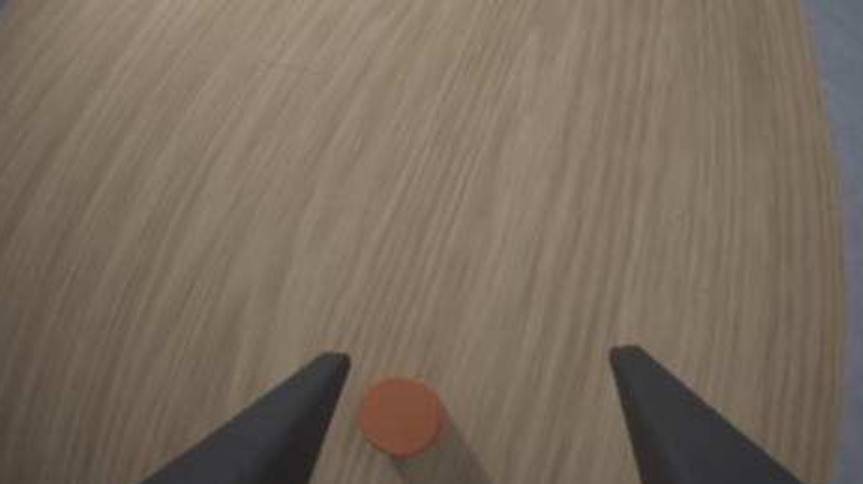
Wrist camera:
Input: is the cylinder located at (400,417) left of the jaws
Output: Yes.
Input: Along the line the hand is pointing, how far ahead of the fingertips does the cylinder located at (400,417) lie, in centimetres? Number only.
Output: 2.7
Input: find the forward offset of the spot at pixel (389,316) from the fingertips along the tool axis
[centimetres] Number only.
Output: 7.1
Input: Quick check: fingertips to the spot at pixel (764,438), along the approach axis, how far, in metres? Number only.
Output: 0.034
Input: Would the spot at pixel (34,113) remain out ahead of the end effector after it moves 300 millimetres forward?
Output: No.
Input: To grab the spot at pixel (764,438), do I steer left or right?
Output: right
